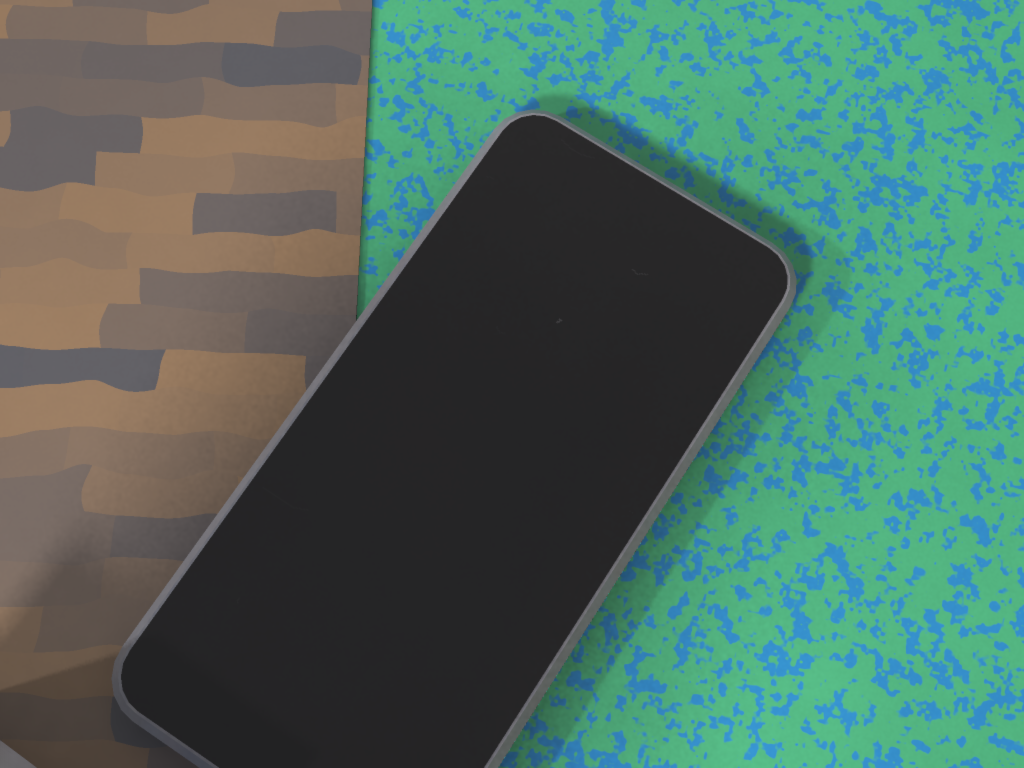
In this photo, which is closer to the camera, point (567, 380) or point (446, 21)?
point (567, 380)

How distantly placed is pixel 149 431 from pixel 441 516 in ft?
0.197

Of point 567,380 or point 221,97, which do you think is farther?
point 221,97

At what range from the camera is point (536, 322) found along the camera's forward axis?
292mm

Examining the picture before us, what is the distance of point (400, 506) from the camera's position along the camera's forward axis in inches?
11.10

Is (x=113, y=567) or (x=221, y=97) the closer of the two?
(x=113, y=567)

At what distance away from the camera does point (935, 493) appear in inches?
11.55

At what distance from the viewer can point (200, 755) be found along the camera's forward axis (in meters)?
0.269

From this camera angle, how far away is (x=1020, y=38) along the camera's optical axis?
1.053 feet

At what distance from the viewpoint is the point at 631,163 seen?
0.991ft

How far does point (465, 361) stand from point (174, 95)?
8.5 centimetres

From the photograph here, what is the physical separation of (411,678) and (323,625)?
0.019 m

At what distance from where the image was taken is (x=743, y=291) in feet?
0.966

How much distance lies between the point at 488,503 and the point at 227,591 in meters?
0.050

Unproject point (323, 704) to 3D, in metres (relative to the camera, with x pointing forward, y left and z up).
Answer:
(0.272, 0.034, -0.057)

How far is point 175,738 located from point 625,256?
122mm

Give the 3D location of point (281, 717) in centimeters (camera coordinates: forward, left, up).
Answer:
(27.1, 4.1, -5.9)

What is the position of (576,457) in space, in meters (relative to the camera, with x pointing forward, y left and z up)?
(0.285, -0.012, -0.014)

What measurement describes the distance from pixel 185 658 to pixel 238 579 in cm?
1.7

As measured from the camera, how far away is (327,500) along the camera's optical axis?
0.925 feet

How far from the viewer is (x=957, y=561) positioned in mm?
290
